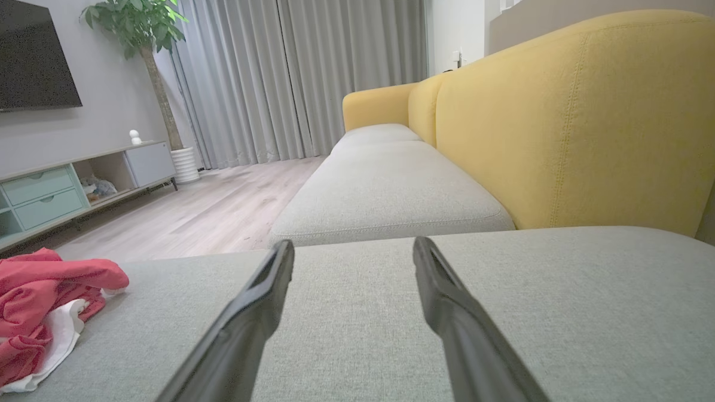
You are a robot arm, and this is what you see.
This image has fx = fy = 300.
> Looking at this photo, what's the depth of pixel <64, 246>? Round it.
In this image, the depth of pixel <64, 246> is roughly 1.8 meters.
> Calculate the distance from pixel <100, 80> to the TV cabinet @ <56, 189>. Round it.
The segment joining pixel <100, 80> and the TV cabinet @ <56, 189> has a length of 1.3 meters.
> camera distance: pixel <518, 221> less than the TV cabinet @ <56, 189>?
Yes
